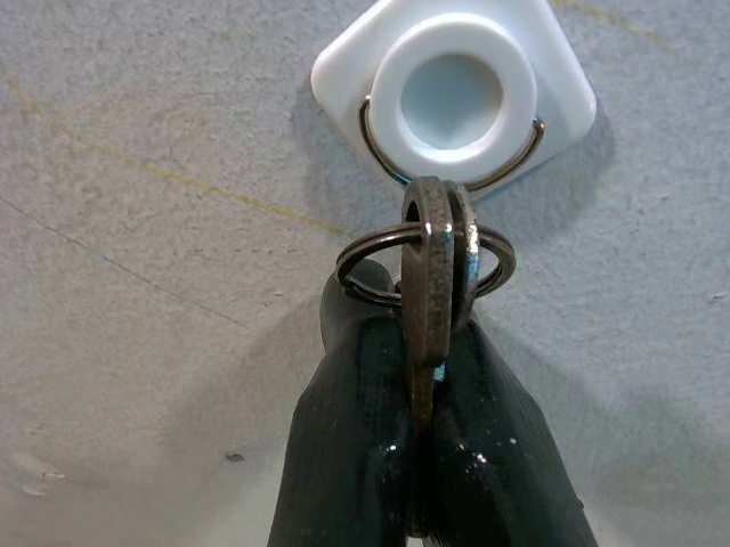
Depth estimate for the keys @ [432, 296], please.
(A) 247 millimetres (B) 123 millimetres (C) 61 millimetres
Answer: (C) 61 millimetres
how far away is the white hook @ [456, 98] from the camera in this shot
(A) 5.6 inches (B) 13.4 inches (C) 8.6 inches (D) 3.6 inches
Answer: (D) 3.6 inches
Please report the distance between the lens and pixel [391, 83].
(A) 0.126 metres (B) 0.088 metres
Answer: (B) 0.088 metres
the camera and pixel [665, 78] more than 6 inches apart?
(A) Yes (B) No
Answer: (B) No
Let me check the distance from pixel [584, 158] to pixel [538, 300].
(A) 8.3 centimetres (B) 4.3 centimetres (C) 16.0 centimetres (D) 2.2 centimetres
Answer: (B) 4.3 centimetres
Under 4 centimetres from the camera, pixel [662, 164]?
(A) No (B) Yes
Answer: (A) No
